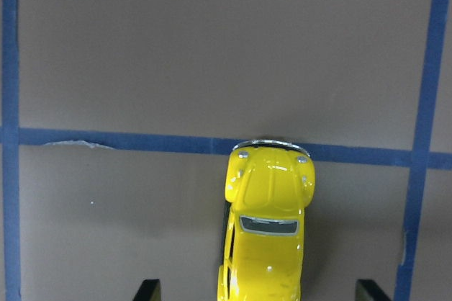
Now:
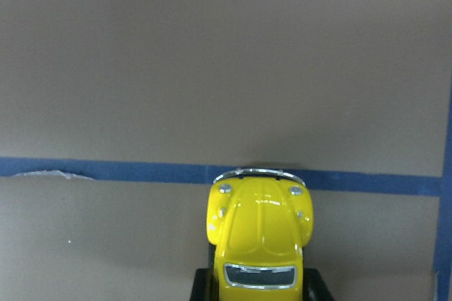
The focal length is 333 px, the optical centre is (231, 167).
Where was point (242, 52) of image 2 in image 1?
[245, 40]
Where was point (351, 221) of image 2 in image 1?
[335, 187]
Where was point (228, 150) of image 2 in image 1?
[231, 125]
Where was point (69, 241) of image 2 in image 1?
[91, 202]
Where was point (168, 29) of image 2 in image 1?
[180, 18]
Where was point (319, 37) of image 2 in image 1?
[311, 28]
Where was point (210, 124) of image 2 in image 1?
[216, 102]
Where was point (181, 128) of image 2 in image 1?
[190, 105]
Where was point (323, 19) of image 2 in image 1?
[314, 13]
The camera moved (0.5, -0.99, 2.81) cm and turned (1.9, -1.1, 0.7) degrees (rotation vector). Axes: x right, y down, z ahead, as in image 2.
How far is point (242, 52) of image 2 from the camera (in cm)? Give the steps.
In image 1: (245, 40)
Lens distortion: small
Corrected for the turn = (245, 40) rotated by (-1.9, 1.1, -0.7) degrees = (250, 52)
Parallax in x = 250 - 242 = 8 px, too small to triangulate
Depth by eye ≈ 16.6 cm
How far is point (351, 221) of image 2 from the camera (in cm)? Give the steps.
In image 1: (335, 187)
Lens distortion: small
Corrected for the turn = (335, 187) rotated by (-1.9, 1.1, -0.7) degrees = (343, 197)
Parallax in y = 197 - 221 = -24 px
Pixels from centre = 197 - 167 = 30 px
Depth = (focal length * move down - pixels from centre * move ahead) / parallax = (333 * (-0.99) - 30 * 2.81) / (-24) = (-329.67 - 84.3) / (-24) = -413.97 / (-24) = 17.2 cm
